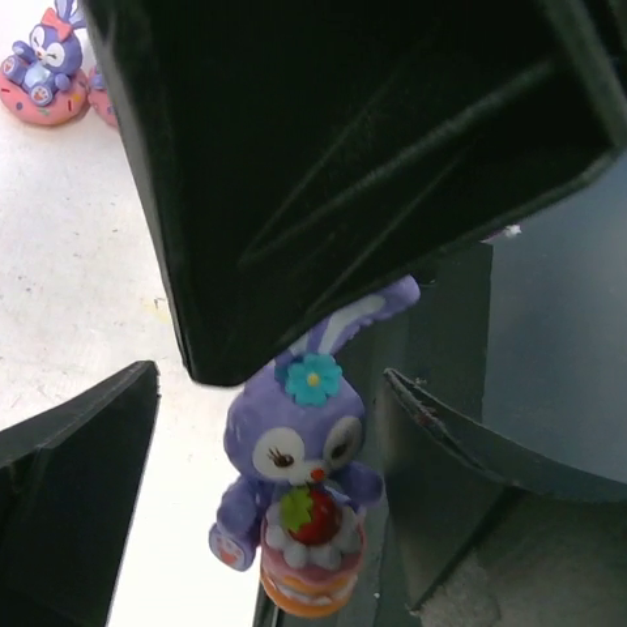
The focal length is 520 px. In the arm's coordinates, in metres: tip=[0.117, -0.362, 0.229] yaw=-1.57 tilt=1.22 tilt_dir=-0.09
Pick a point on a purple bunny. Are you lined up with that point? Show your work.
Purple bunny: at (294, 418)
Going straight down, the gripper lands at: (264, 378)
Gap right in the picture ≈ 0.002 m
Gap up in the picture ≈ -0.015 m
Picture right, in the arm's axes = (cos(yaw), sin(yaw)) = (cos(-1.57), sin(-1.57)) = (0.001, -1.000)
Picture up, in the arm's axes = (-sin(yaw), cos(yaw)) = (1.000, 0.001)
Move = gap right · picture right + gap up · picture up = 0.002 · (0.001, -1.000) + (-0.015) · (1.000, 0.001) = (-0.015, -0.002) m
New position = tip + move = (0.117, -0.362) + (-0.015, -0.002) = (0.102, -0.364) m
Distance to move = √((-0.015)² + (-0.002)²) = 0.015 m
Lined up (within 0.02 m)? 0.015 < 0.02, so yes
